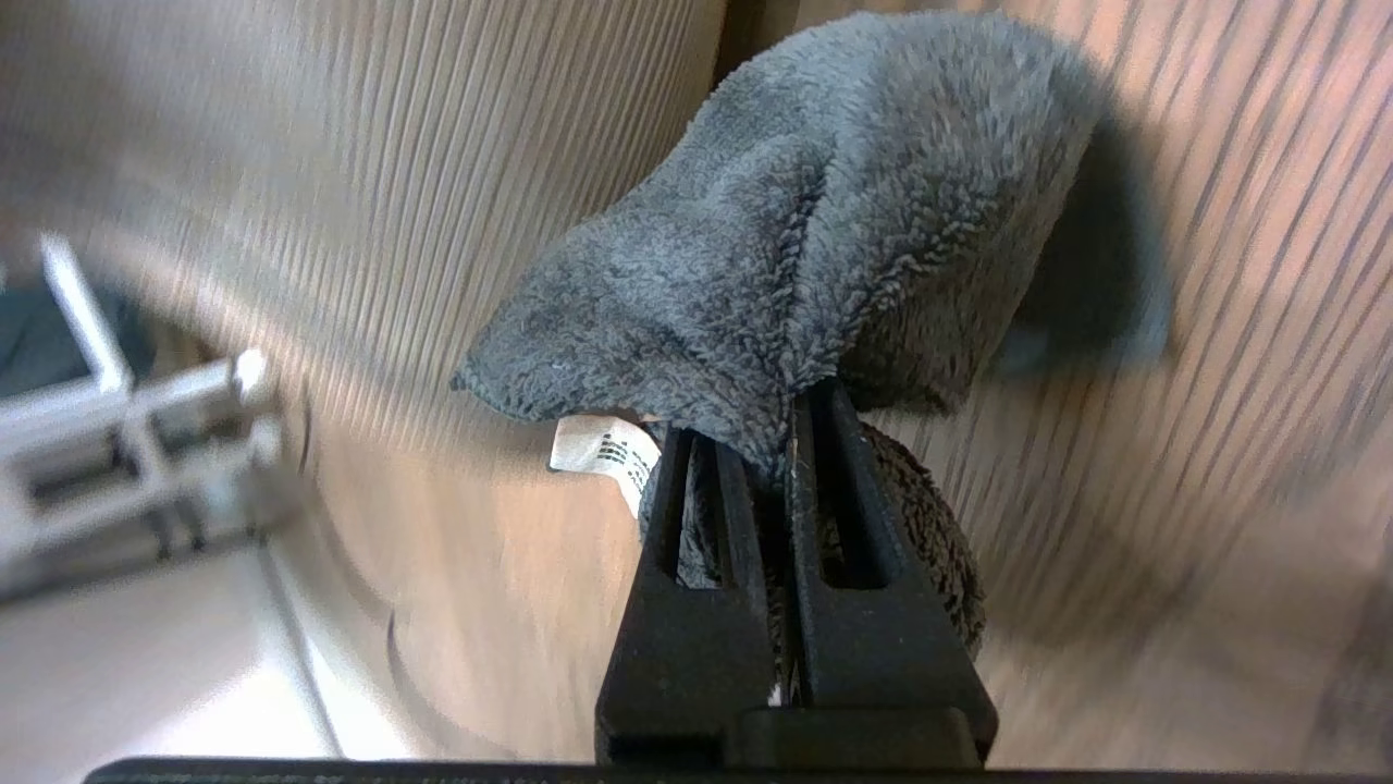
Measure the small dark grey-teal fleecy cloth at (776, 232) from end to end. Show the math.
Actual size ≈ 7.3 cm
Opposite edges: (683, 134), (949, 413)
Apparent size = √((949 - 683)² + (413 - 134)²) = 385 px
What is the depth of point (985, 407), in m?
0.19
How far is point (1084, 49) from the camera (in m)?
0.15
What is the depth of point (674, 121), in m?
0.19
